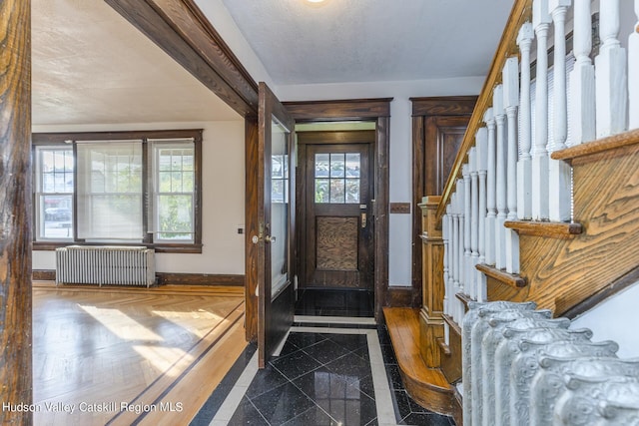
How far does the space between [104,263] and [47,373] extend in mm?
2539

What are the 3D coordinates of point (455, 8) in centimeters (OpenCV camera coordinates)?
(91, -137, 198)

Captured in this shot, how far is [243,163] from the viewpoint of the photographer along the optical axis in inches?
170

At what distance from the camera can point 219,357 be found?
7.63ft

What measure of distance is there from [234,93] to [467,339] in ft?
6.82

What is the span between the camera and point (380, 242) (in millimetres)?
3092

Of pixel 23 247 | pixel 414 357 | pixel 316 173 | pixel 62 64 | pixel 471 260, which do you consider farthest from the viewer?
pixel 316 173

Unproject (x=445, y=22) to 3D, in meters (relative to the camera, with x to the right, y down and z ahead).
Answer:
(0.91, -1.38, 2.13)

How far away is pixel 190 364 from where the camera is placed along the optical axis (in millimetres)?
2219

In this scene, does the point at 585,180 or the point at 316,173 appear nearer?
the point at 585,180

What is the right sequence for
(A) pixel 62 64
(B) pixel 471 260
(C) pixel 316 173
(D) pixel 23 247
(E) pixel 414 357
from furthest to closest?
(C) pixel 316 173 → (A) pixel 62 64 → (E) pixel 414 357 → (B) pixel 471 260 → (D) pixel 23 247

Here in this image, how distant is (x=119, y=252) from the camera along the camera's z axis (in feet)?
14.0

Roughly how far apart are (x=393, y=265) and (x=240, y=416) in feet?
6.56

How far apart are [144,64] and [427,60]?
251 centimetres

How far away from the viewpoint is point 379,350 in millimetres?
2430

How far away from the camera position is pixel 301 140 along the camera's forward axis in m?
4.09

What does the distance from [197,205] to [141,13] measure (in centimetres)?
335

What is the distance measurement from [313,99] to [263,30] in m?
1.05

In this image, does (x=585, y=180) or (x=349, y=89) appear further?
(x=349, y=89)

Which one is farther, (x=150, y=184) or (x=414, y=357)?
(x=150, y=184)

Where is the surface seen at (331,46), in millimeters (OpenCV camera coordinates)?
(102, -1368, 2416)

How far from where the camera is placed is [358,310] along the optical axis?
338 centimetres

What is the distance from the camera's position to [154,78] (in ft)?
9.39
